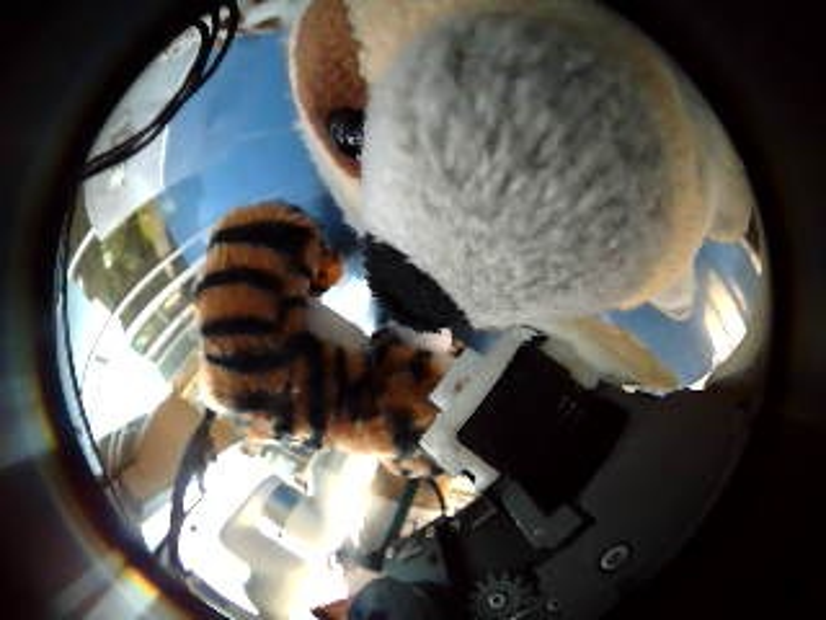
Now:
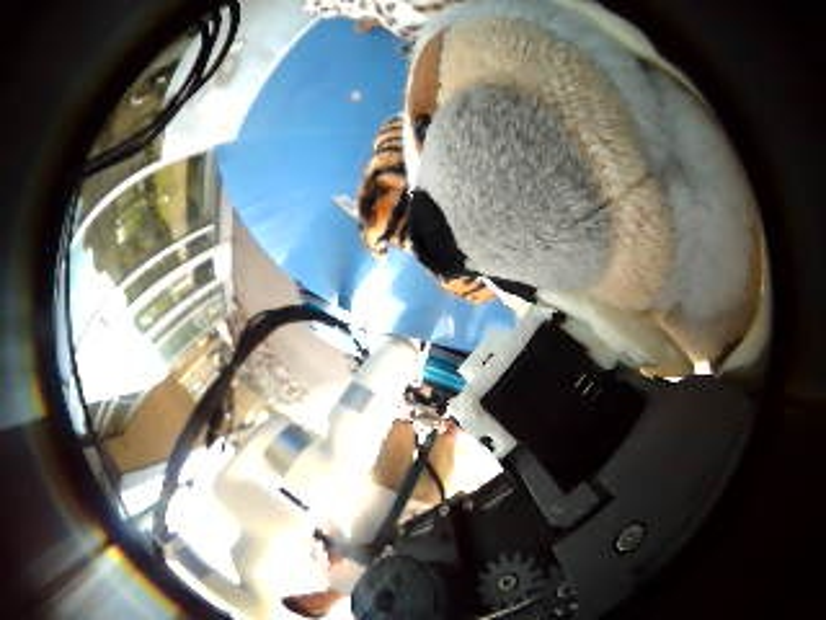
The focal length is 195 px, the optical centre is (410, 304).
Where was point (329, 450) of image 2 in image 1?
[318, 508]
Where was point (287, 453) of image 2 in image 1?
[284, 509]
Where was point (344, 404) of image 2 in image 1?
[324, 467]
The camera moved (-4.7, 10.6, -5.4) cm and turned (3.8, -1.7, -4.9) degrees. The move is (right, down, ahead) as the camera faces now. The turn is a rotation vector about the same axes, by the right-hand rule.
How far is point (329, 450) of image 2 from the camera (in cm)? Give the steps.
In image 1: (318, 508)
Lens distortion: too large to triangulate
Depth by eye ≈ 23.3 cm
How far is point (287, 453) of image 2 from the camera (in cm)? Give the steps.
In image 1: (284, 509)
Lens distortion: too large to triangulate
Depth by eye ≈ 21.1 cm
